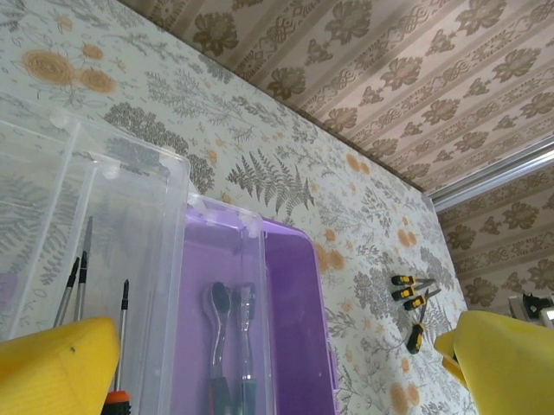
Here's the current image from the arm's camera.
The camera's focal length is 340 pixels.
### What depth would a depth sensor at the camera report for point x=151, y=392 (cm)? Roughly is fine.
15

### From the camera's point of view, is point x=530, y=162 or point x=282, y=352 farther away?
point x=530, y=162

### Which is at less depth: point x=257, y=111 or point x=423, y=93?
point x=257, y=111

### I wonder if point x=472, y=124 is further away from the camera than point x=229, y=367.
Yep.

